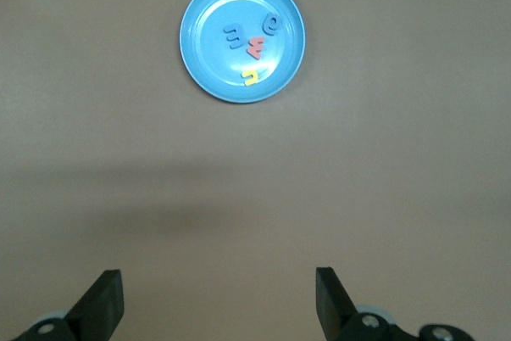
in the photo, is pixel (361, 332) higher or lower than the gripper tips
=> lower
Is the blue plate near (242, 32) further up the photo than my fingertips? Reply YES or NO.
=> YES
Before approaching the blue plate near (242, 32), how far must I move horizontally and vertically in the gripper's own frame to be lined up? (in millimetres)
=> 16 to the right, 211 up
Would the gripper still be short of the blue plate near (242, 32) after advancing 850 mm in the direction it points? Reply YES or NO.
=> NO
